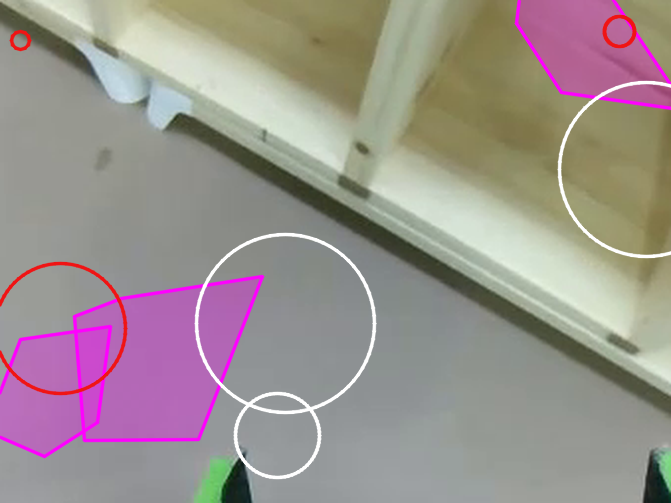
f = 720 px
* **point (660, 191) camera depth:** 44.0 cm
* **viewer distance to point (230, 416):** 42.8 cm
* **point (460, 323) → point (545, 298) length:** 7.3 cm
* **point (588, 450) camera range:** 44.3 cm
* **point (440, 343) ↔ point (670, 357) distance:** 15.0 cm
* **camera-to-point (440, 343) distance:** 46.0 cm
